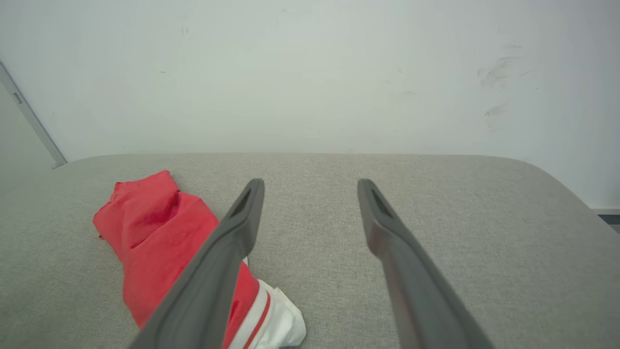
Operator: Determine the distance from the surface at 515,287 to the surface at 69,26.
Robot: Just about 108.5 cm.
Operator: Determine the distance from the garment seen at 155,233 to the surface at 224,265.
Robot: Just about 21.8 cm.
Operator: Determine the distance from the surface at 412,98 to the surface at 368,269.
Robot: Just about 47.8 cm.
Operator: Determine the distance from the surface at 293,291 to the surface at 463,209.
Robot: Just about 24.5 cm.
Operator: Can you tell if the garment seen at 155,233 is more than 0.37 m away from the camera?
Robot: nope
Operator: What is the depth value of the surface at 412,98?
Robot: Its depth is about 58.0 cm.
